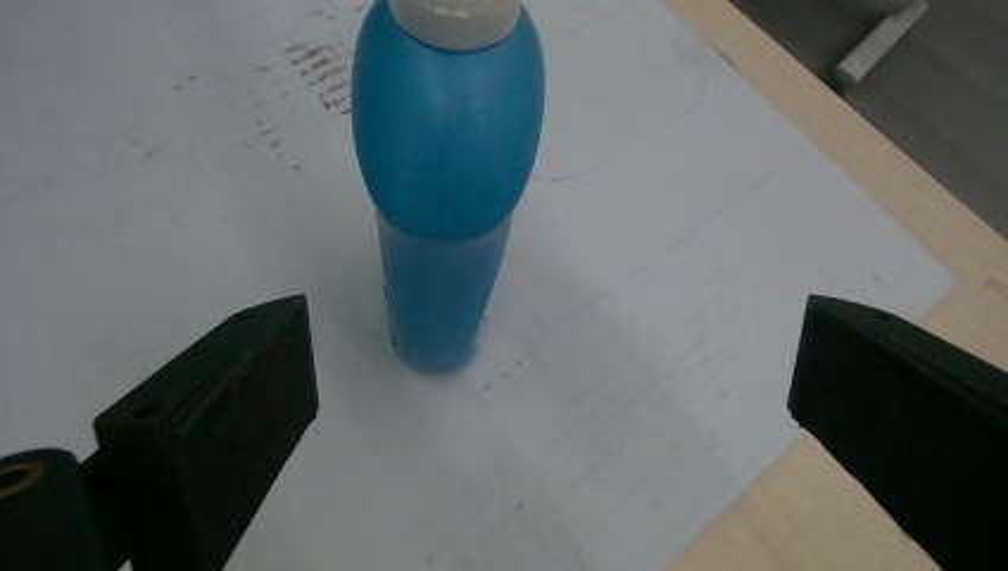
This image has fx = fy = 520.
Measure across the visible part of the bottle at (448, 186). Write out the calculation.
Physical size ≈ 4.2 cm
Endpoints: (367, 186), (524, 186)
Size in the image = 524 - 367 = 157 px
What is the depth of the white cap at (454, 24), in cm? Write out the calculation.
Physical size ≈ 2.7 cm
Endpoints: (400, 24), (514, 24)
Size in the image = 514 - 400 = 114 px
Depth = focal length · physical size / size in the image = 520 · 2.7 / 114 = 12.3 cm
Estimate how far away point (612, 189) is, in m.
0.331
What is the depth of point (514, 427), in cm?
26.1
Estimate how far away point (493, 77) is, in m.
0.125
